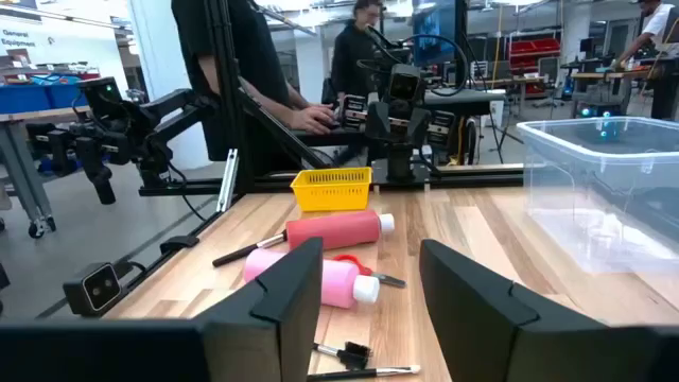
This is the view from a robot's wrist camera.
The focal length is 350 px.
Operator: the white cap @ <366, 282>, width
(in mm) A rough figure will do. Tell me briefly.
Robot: 27 millimeters, roughly.
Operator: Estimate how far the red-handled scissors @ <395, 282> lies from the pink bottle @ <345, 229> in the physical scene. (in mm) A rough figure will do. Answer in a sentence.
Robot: It's about 116 millimeters.
